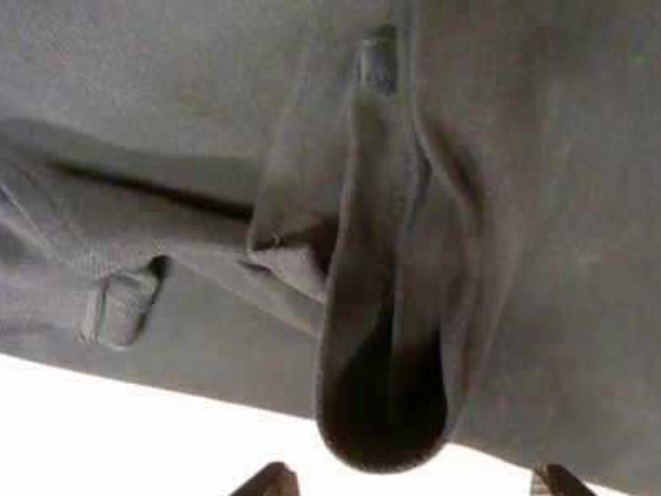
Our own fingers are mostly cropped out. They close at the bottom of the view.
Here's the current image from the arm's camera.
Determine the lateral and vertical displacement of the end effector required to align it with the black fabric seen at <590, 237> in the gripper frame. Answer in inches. Go 1.9 inches right and 1.0 inches up.
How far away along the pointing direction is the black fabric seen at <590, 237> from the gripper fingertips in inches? The black fabric seen at <590, 237>: 2.5 inches.
